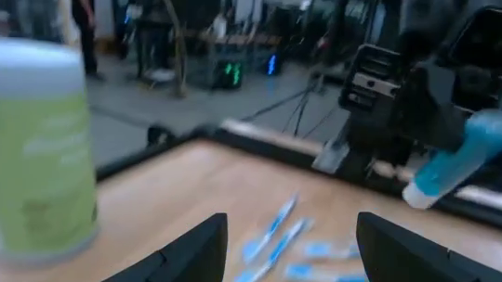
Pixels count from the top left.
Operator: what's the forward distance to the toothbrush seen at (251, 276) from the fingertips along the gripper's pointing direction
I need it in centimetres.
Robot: The toothbrush seen at (251, 276): 19.0cm.
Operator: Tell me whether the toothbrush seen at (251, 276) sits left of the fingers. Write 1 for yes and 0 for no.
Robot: 1
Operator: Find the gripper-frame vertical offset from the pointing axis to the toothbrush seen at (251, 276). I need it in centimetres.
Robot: Target offset 18.1cm down.
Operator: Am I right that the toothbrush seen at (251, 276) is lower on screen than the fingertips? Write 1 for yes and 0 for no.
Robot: 1.
